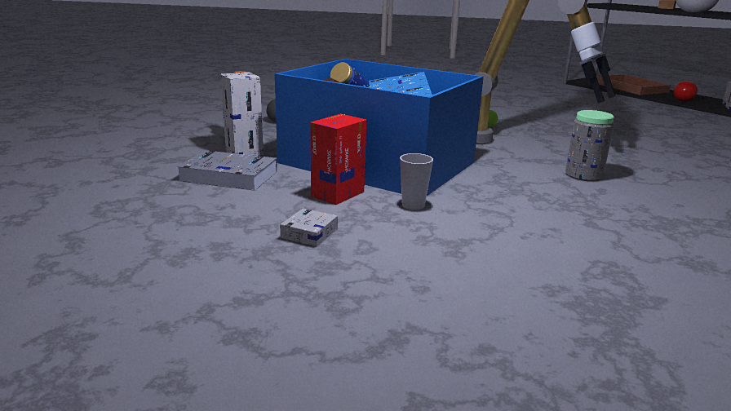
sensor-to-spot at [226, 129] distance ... 1.44 meters
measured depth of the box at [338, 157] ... 1.14 meters
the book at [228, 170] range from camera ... 1.25 meters
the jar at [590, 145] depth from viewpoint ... 1.31 meters
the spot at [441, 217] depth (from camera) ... 1.13 meters
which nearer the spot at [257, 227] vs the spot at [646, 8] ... The spot at [257, 227]
